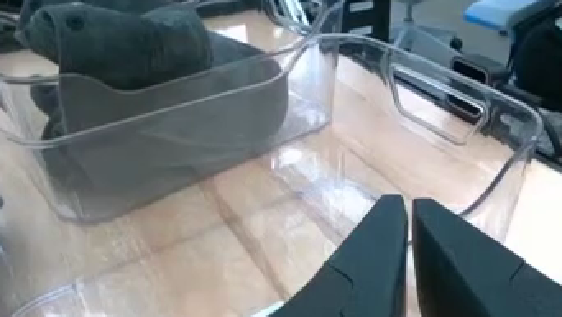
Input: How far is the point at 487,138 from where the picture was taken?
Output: I'd estimate 43.6 centimeters.
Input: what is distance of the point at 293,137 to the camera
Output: Somewhere near 46.2 centimeters.
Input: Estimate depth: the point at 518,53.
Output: It's 82.3 centimeters away.
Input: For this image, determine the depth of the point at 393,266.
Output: Looks like 7.3 centimeters.
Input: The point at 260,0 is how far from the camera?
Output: It's roughly 78.7 centimeters from the lens.
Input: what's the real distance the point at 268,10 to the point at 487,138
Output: Around 44.0 centimeters.
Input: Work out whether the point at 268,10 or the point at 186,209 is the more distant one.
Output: My answer is the point at 268,10.
